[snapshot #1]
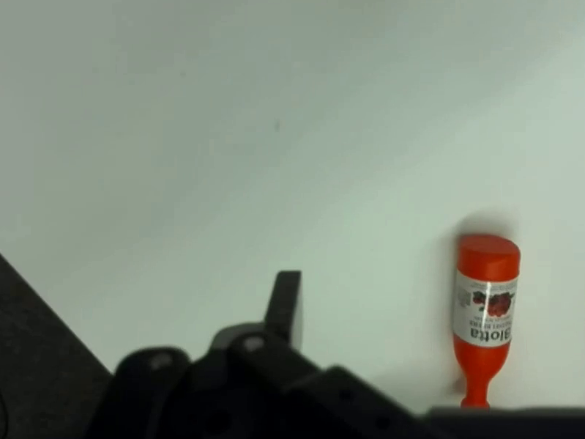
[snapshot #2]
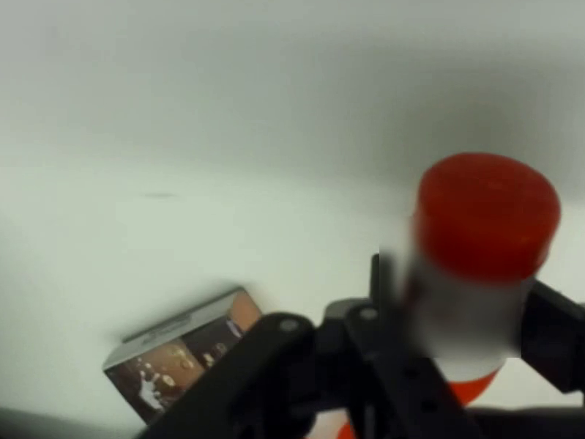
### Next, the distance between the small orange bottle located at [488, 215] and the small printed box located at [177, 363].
Around 163 mm

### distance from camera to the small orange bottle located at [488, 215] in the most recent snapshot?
Around 123 mm

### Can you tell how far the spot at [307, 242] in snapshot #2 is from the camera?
Around 221 mm

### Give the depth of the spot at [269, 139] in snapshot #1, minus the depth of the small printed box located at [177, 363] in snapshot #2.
70 mm

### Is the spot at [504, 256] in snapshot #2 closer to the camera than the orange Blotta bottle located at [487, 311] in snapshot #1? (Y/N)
Y

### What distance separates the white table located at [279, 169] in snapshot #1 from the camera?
Around 315 mm

